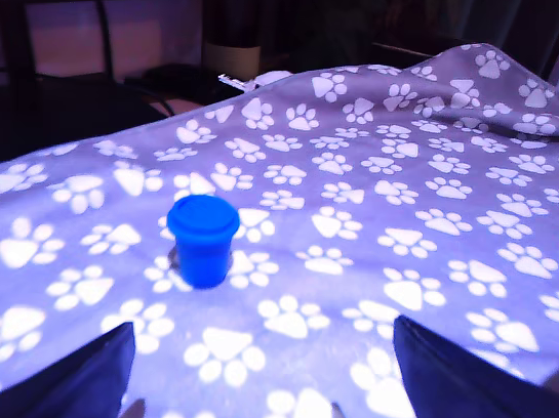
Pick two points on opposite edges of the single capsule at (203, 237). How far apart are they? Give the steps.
True span ≈ 4.9 cm
Opposite edges: (203, 195), (203, 288)
Span in pixels = 288 - 195 = 93 px
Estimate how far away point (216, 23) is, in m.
0.512
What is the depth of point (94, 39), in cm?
49.2
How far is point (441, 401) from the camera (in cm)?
9.9
